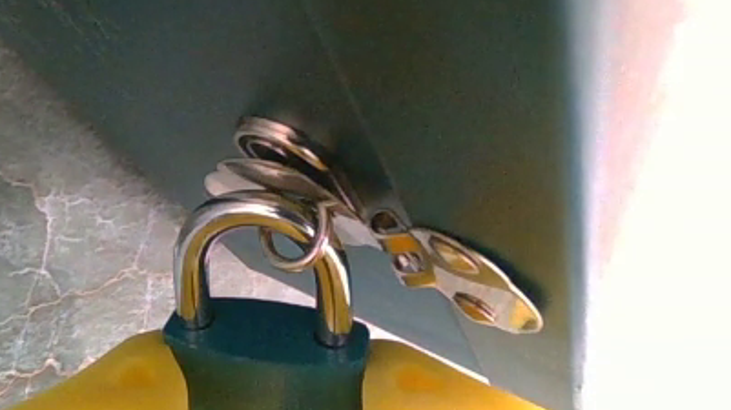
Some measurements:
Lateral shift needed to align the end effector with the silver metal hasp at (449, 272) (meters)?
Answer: right: 0.019 m
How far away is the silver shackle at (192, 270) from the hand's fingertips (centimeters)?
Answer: about 2.2 cm
